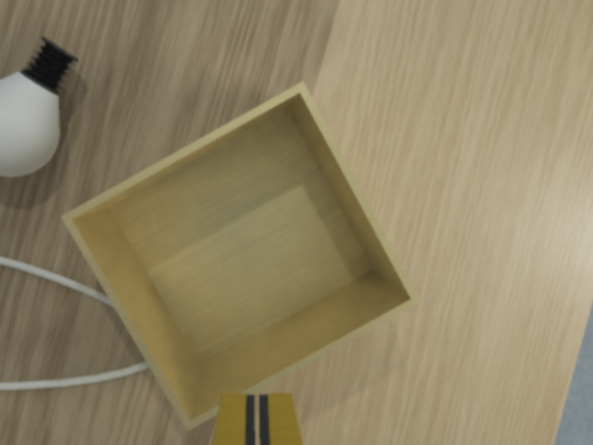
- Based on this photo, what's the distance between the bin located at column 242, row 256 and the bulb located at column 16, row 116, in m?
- Going straight from the bin located at column 242, row 256 to the bulb located at column 16, row 116 covers 0.165 meters.
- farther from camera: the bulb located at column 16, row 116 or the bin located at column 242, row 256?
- Depth comparison of the bulb located at column 16, row 116 and the bin located at column 242, row 256: the farther is the bin.
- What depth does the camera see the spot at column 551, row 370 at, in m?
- Looking through the camera, the spot at column 551, row 370 is about 0.420 meters away.
